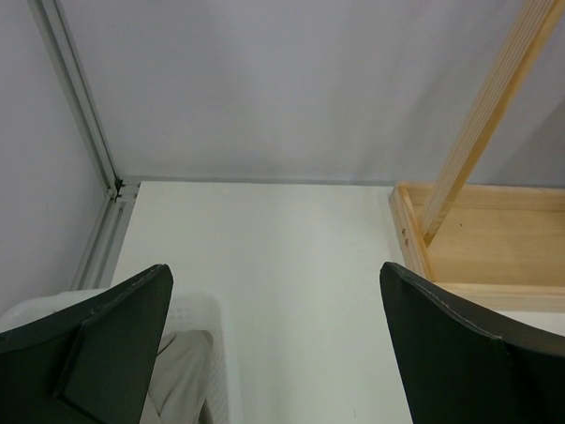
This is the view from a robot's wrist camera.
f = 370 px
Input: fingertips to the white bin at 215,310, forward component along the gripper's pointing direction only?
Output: 0.124 m
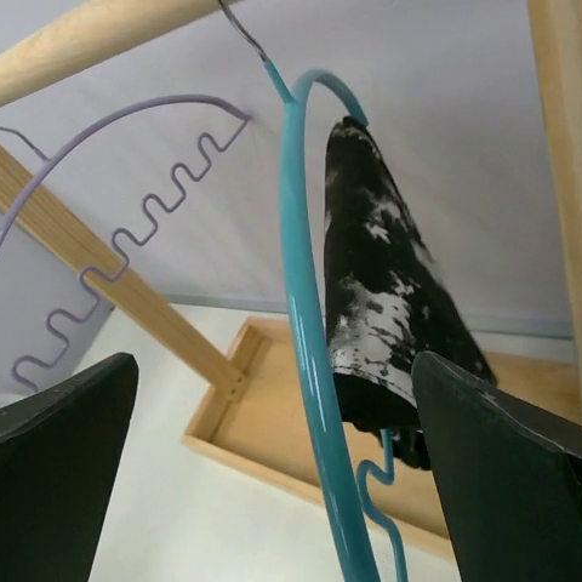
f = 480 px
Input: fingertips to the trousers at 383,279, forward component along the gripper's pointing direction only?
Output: 0.085 m
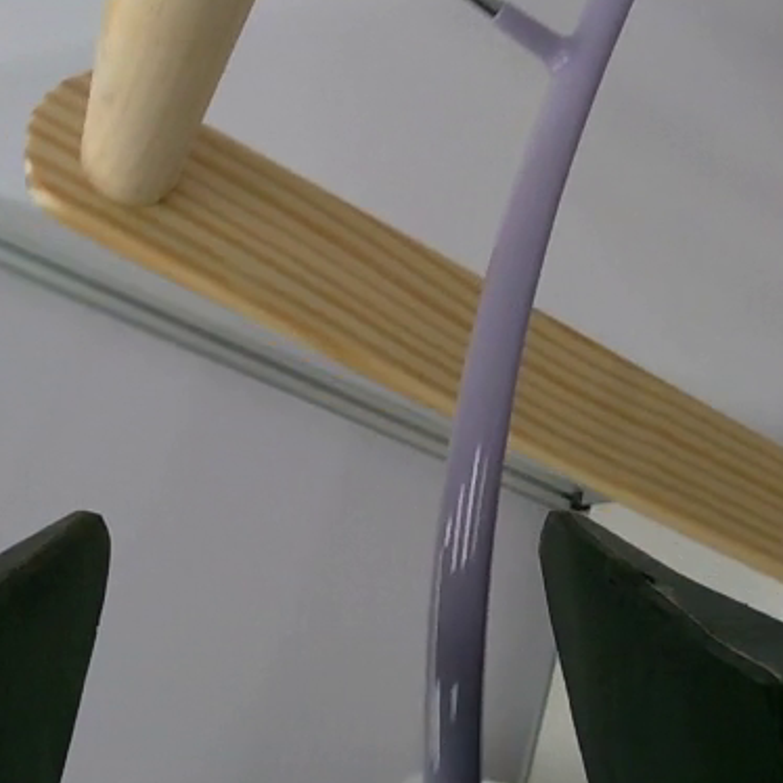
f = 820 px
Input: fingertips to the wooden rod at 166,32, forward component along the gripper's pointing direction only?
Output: 0.075 m
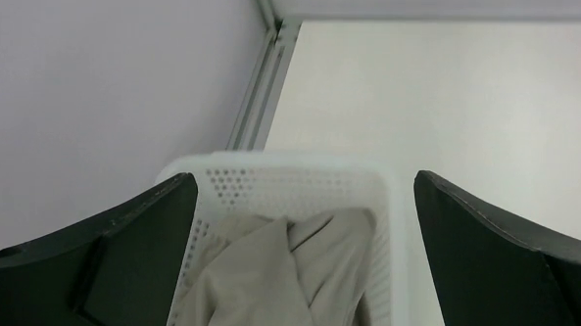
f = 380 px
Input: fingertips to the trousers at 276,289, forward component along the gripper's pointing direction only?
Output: 0.028 m
